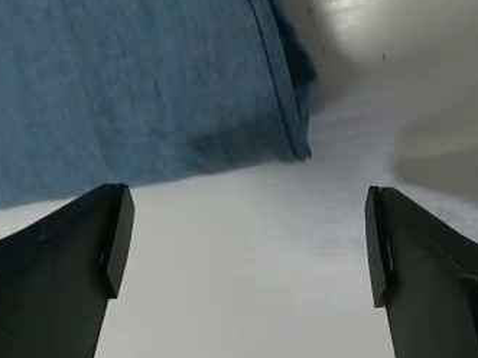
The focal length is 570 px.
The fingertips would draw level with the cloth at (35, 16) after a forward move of 7 centimetres.
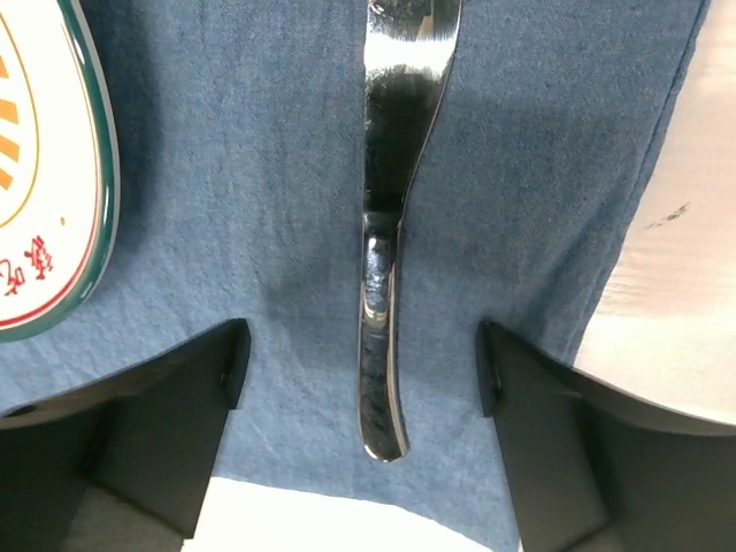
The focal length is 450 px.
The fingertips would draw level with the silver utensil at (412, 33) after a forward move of 3 centimetres.
